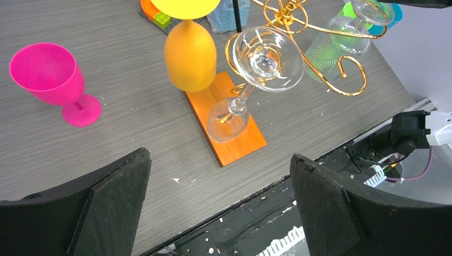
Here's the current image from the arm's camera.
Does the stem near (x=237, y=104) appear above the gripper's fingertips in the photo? yes
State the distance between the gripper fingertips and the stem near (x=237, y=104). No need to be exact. 150 millimetres
